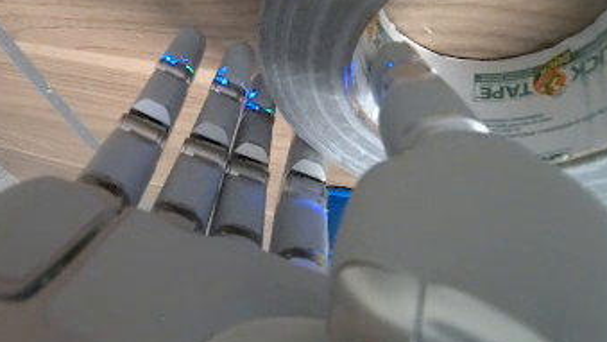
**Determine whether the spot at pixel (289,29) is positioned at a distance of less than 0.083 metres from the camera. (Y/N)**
N

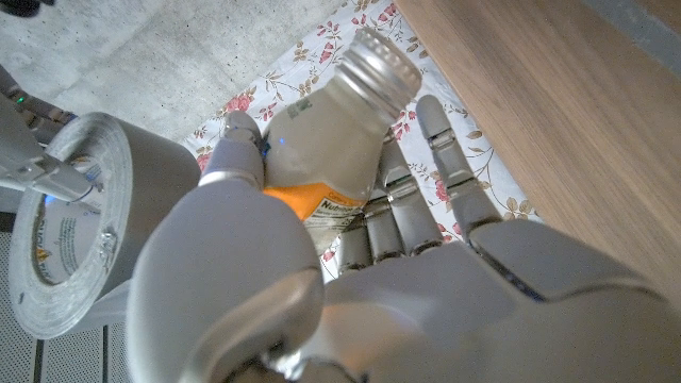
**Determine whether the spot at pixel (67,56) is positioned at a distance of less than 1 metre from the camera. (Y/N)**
Y

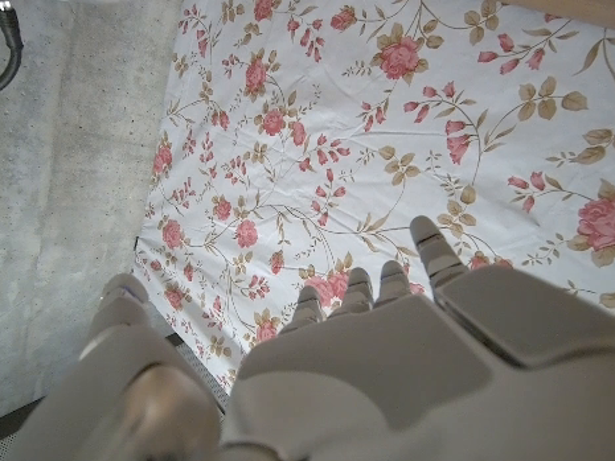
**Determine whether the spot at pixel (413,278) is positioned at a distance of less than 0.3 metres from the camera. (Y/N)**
N

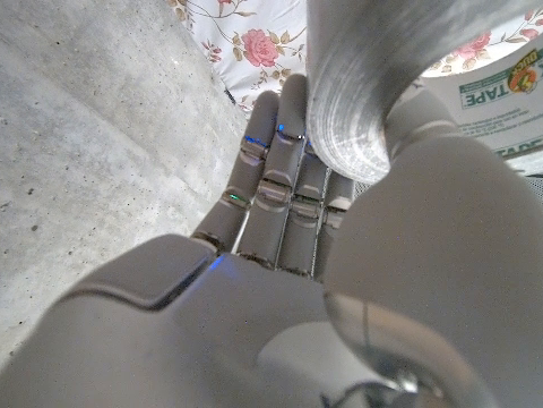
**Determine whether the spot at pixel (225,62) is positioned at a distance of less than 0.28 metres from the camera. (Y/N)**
N

